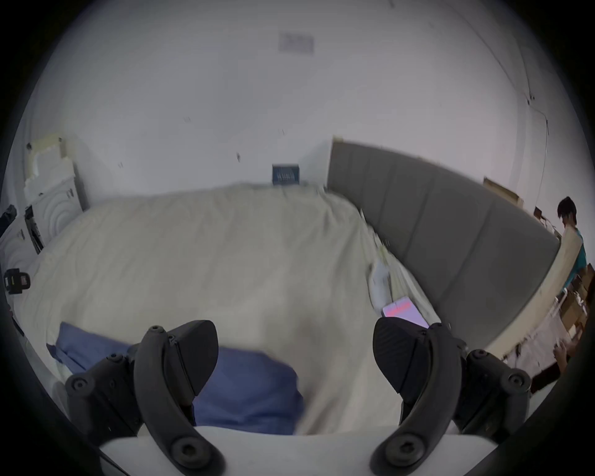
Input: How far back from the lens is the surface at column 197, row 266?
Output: 43.2 cm
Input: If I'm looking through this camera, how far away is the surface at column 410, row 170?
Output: 39.7 cm
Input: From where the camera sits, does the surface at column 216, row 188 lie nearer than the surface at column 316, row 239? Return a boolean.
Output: false
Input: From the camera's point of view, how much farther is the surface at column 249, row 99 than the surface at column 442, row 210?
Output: 52.2 cm
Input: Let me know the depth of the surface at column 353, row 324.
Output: 32.8 cm
